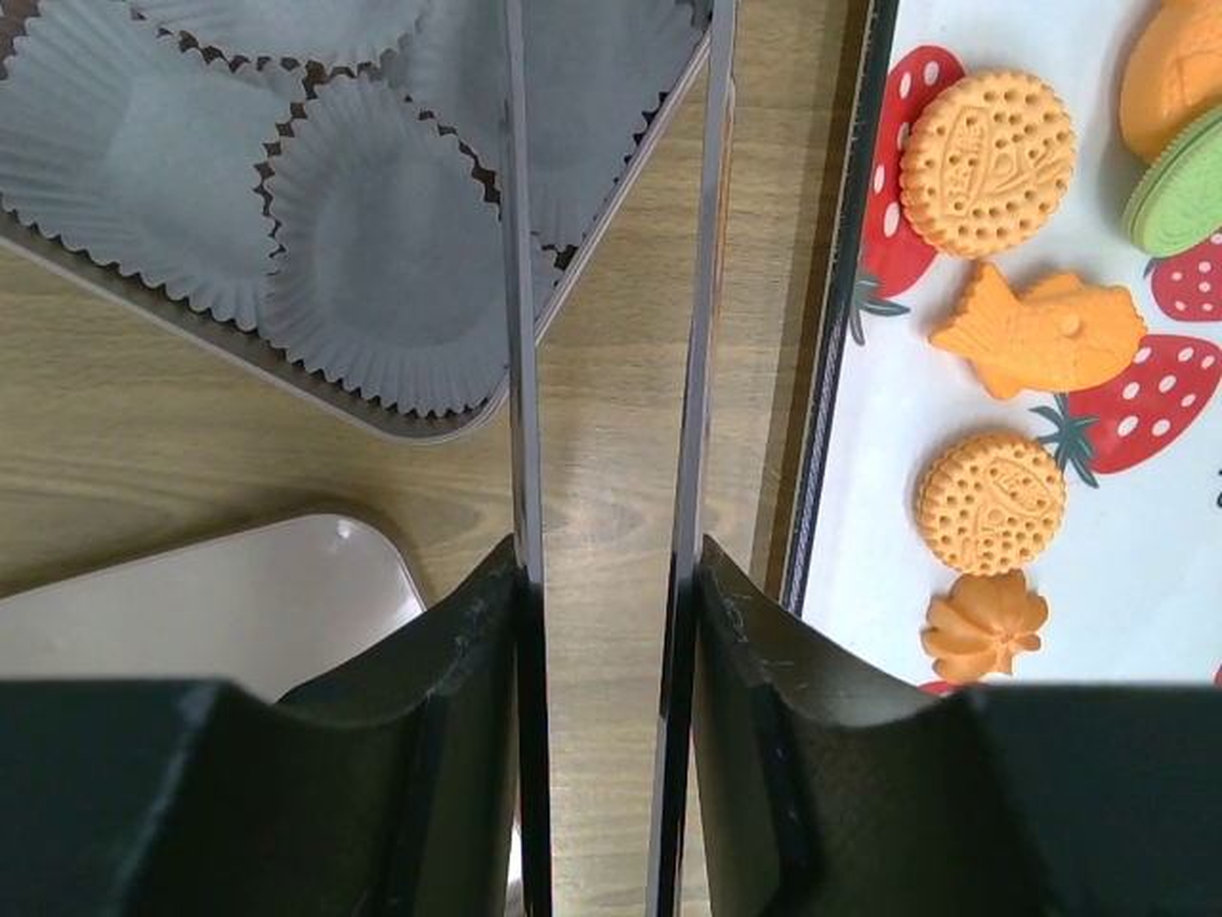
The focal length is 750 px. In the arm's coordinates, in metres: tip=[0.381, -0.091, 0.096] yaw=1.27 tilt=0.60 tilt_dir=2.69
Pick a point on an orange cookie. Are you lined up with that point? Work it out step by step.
Orange cookie: pixel (986, 167)
Going straight down, the gripper lands at: (581, 443)
Gap right in the picture ≈ 0.111 m
Gap up in the picture ≈ 0.080 m
Picture right, in the arm's axes = (cos(yaw), sin(yaw)) = (cos(1.27), sin(1.27)) = (0.296, 0.955)
Picture up, in the arm's axes = (-sin(yaw), cos(yaw)) = (-0.955, 0.296)
Move = gap right · picture right + gap up · picture up = 0.111 · (0.296, 0.955) + 0.080 · (-0.955, 0.296) = (-0.044, 0.130) m
New position = tip + move = (0.381, -0.091) + (-0.044, 0.130) = (0.337, 0.039) m
Distance to move = √((-0.044)² + 0.130²) = 0.137 m
Lined up (within 0.02 m)? 0.137 ≥ 0.02, so no
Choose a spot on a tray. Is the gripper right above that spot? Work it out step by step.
Tray: pixel (1127, 577)
Going straight down, the gripper lands at: (581, 443)
Gap right in the picture ≈ 0.195 m
Gap up in the picture ≈ -0.056 m
Picture right, in the arm's axes = (cos(yaw), sin(yaw)) = (cos(1.27), sin(1.27)) = (0.296, 0.955)
Picture up, in the arm's axes = (-sin(yaw), cos(yaw)) = (-0.955, 0.296)
Move = gap right · picture right + gap up · picture up = 0.195 · (0.296, 0.955) + (-0.056) · (-0.955, 0.296) = (0.111, 0.170) m
New position = tip + move = (0.381, -0.091) + (0.111, 0.170) = (0.492, 0.079) m
Distance to move = √(0.111² + 0.170²) = 0.203 m
Lined up (within 0.02 m)? 0.203 ≥ 0.02, so no
